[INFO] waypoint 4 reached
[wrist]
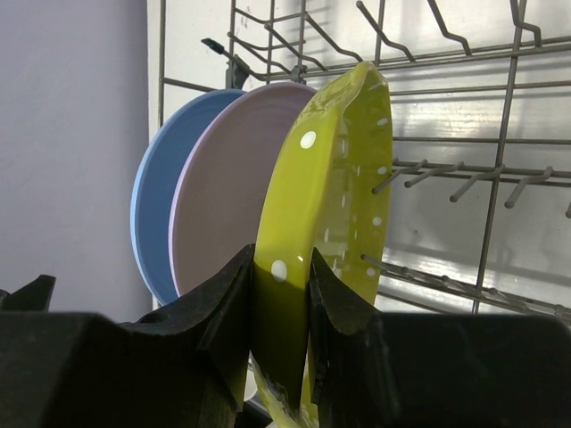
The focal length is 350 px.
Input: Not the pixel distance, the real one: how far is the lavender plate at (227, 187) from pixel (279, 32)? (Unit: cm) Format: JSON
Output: {"result_cm": 29.1}
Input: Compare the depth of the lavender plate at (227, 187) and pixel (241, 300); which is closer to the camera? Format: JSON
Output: {"result": "pixel (241, 300)"}
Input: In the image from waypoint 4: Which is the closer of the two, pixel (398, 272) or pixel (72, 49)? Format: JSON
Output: {"result": "pixel (398, 272)"}
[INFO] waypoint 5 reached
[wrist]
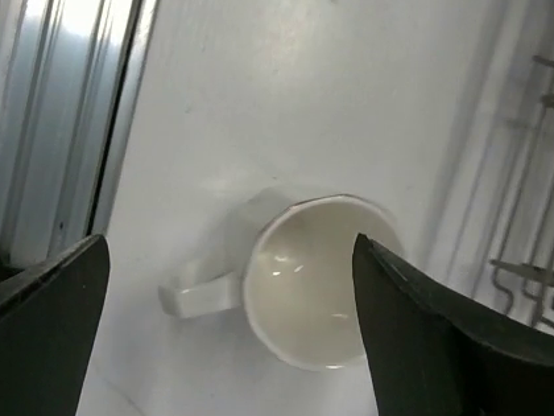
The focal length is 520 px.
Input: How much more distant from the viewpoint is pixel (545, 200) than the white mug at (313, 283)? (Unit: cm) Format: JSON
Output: {"result_cm": 7.2}
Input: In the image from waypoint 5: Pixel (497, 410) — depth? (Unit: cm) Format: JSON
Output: {"result_cm": 6.5}
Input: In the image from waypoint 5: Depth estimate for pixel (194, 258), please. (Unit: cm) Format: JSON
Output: {"result_cm": 33.9}
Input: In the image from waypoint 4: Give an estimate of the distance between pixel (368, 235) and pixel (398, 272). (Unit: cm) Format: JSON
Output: {"result_cm": 9.9}
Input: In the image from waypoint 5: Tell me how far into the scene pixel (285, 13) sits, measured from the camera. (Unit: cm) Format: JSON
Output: {"result_cm": 33.1}
